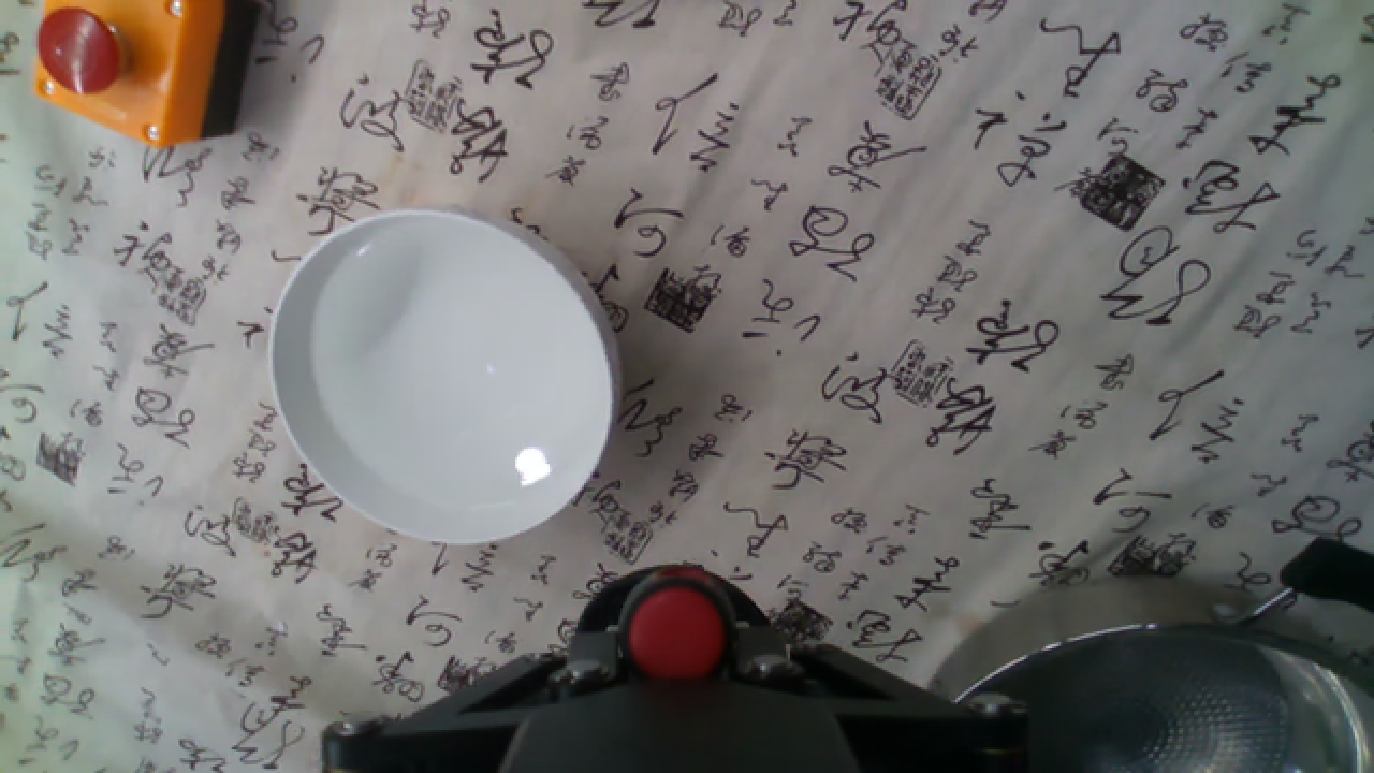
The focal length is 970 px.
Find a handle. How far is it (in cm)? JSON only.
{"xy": [1327, 572], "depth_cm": 42.9}
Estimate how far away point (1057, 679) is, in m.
0.58
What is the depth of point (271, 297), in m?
0.58
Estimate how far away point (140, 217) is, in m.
0.58
